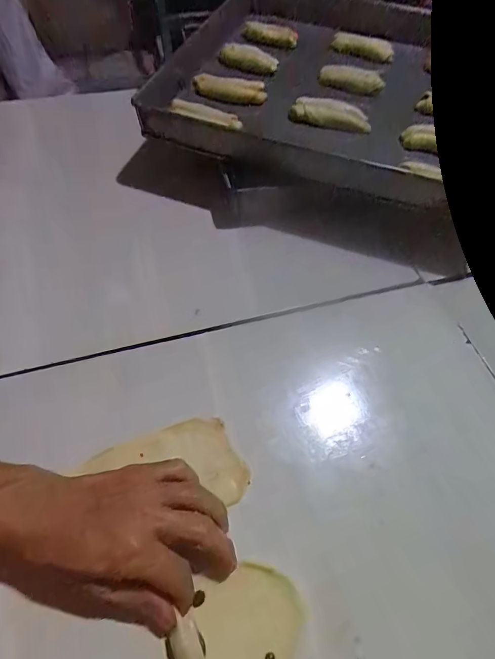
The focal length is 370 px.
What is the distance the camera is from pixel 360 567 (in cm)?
42.9

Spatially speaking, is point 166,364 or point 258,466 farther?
point 258,466

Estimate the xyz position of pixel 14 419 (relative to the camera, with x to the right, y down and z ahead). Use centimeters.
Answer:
(-23.0, 8.9, 36.2)

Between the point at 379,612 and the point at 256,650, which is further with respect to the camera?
the point at 379,612

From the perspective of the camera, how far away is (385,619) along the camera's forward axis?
39.4 cm

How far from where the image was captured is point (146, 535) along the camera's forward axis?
9.59 inches

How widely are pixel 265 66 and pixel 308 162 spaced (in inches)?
11.65

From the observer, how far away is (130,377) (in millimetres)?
392

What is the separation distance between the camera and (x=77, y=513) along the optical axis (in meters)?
0.247

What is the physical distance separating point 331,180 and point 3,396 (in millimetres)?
426

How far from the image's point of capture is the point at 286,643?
10.65 inches

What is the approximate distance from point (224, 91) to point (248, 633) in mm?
620

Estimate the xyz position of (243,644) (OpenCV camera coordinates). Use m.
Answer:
(-0.003, 0.231, 0.268)

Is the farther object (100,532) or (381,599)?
(381,599)

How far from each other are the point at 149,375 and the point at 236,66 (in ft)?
1.655

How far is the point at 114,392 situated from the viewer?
390 mm

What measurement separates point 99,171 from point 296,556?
0.520m

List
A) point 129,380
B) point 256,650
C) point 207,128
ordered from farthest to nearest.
point 207,128 > point 129,380 > point 256,650

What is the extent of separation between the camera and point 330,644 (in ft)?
0.907

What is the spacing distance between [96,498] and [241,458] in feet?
0.418

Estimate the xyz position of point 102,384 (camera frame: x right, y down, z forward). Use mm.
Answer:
(-152, 58, 385)

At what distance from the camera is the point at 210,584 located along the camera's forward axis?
0.935 feet

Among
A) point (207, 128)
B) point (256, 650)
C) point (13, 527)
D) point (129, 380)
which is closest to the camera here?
point (13, 527)
